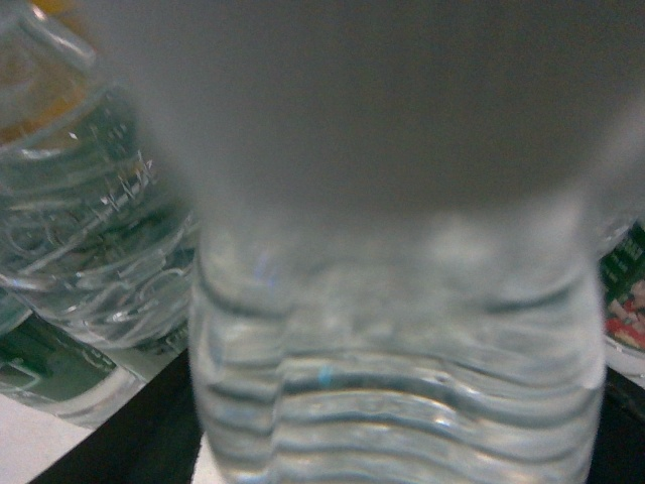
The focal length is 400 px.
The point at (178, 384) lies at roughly 8 cm from the camera.
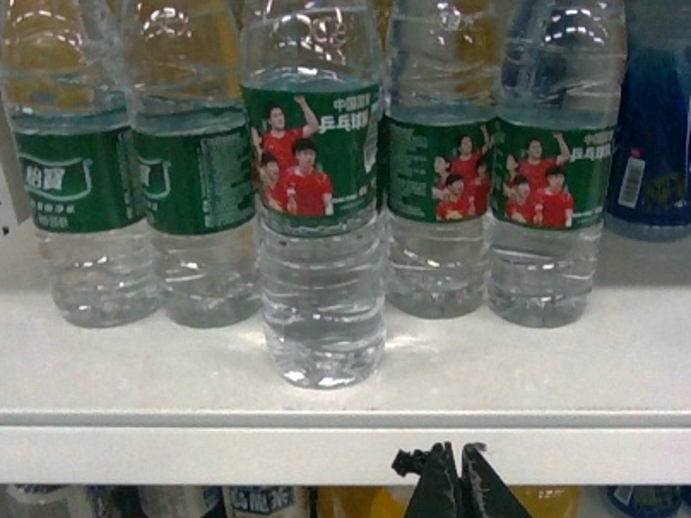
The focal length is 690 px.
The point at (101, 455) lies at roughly 33 cm from the camera.
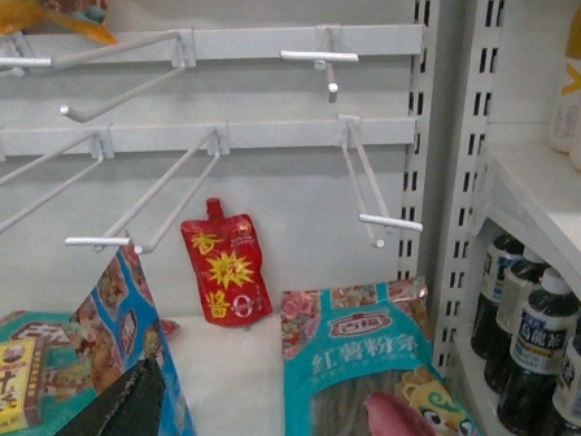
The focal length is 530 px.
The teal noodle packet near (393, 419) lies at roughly 49 cm from the camera.
